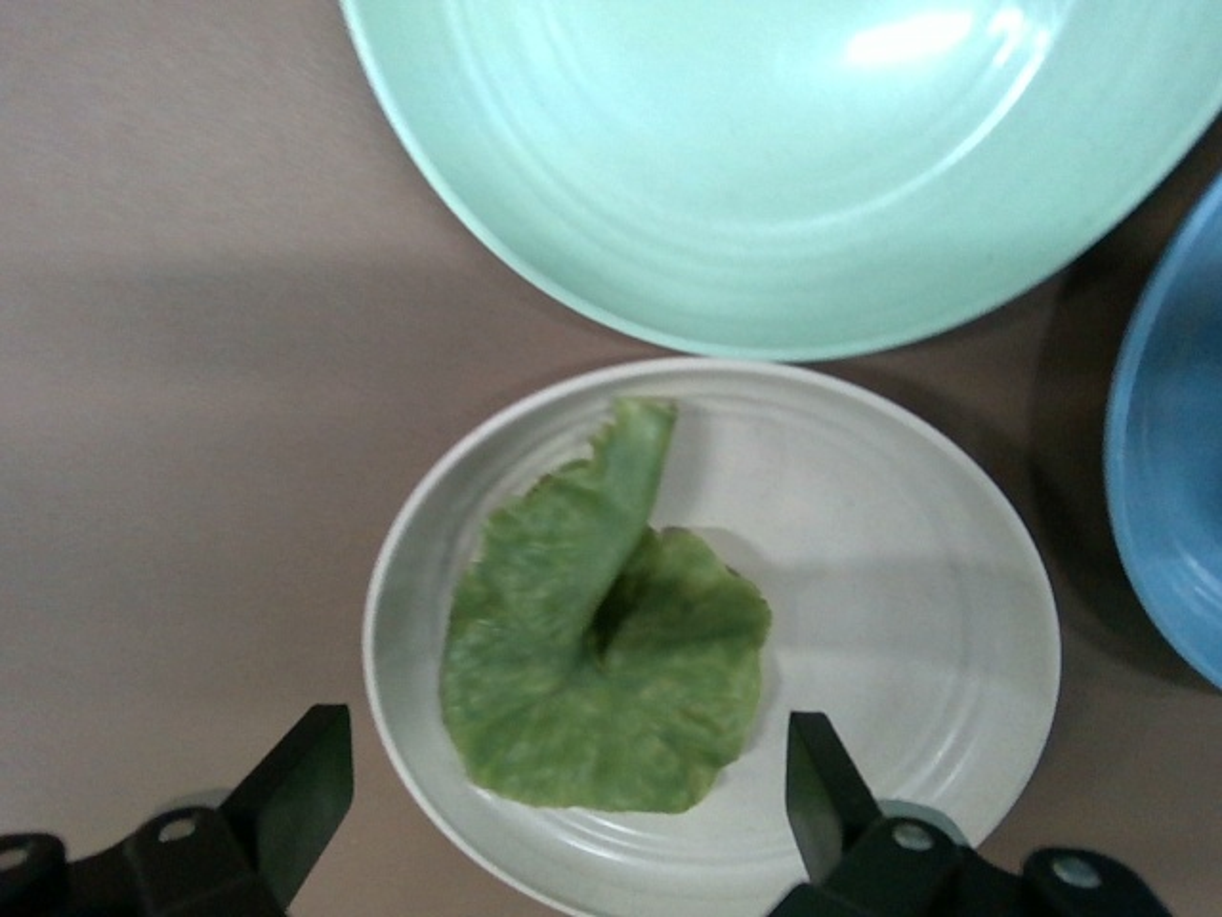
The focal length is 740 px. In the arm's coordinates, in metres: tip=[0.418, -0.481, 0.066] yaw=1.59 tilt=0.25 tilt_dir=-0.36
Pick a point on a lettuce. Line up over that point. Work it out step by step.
Lettuce: pixel (602, 660)
Spot straight below the gripper: (599, 617)
Offset right in the image ≈ 0.001 m
Offset up in the image ≈ -0.016 m
Image right, in the arm's axes = (cos(yaw), sin(yaw)) = (cos(1.59), sin(1.59)) = (-0.019, 1.000)
Image up, in the arm's axes = (-sin(yaw), cos(yaw)) = (-1.000, -0.019)
Move = offset right × image right + offset up × image up = 0.001 × (-0.019, 1.000) + (-0.016) × (-1.000, -0.019) = (0.016, 0.001) m
New position = tip + move = (0.418, -0.481) + (0.016, 0.001) = (0.434, -0.480) m
Length of the move = √(0.016² + 0.001²) = 0.016 m
Lined up before moving (within 0.02 m)? 0.016 < 0.02, so yes
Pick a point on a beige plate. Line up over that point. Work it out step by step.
Beige plate: pixel (917, 612)
Spot straight below the gripper: (599, 617)
Offset right in the image ≈ 0.094 m
Offset up in the image ≈ -0.001 m
Image right, in the arm's axes = (cos(yaw), sin(yaw)) = (cos(1.59), sin(1.59)) = (-0.019, 1.000)
Image up, in the arm's axes = (-sin(yaw), cos(yaw)) = (-1.000, -0.019)
Move = offset right × image right + offset up × image up = 0.094 × (-0.019, 1.000) + (-0.001) × (-1.000, -0.019) = (-0.001, 0.094) m
New position = tip + move = (0.418, -0.481) + (-0.001, 0.094) = (0.417, -0.387) m
Length of the move = √((-0.001)² + 0.094²) = 0.094 m
Lined up before moving (within 0.02 m)? 0.094 ≥ 0.02, so no
